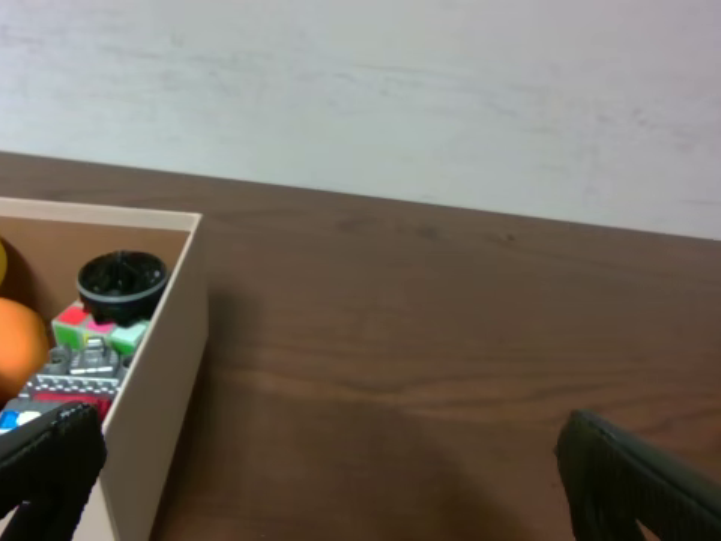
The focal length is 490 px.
Question: Identify whichever of the spot at pixel (439,394) and the spot at pixel (362,448) lies farther from the camera.
Answer: The spot at pixel (439,394) is deeper.

Question: Verify: the spot at pixel (616,193) has smaller depth from the camera than the spot at pixel (17,283).
Answer: No

Question: If I'm looking through this camera, how far away is the pale wall at (451,90)? (Use "n/a" if it's out of view.)
Answer: It's 0.547 metres away.

